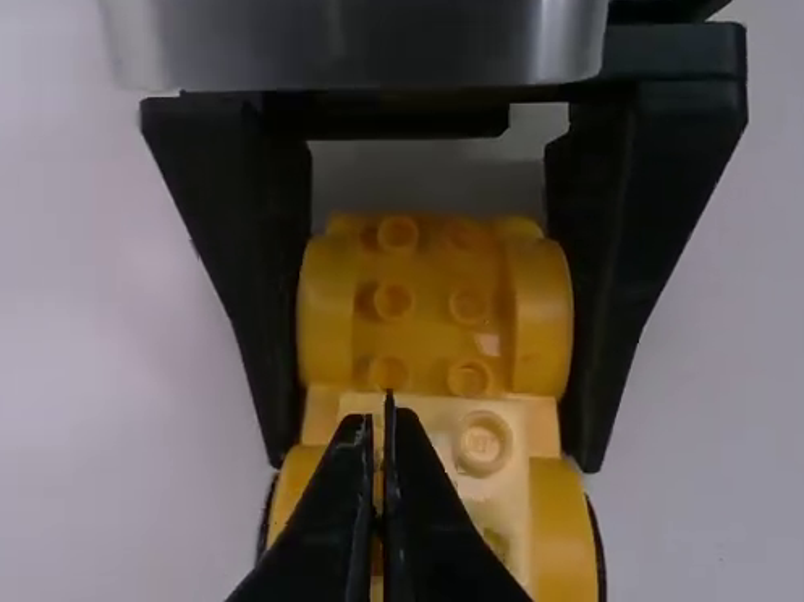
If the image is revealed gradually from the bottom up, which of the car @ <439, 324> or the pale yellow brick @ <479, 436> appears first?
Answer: the pale yellow brick
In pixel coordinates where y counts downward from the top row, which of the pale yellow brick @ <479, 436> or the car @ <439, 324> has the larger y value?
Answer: the pale yellow brick
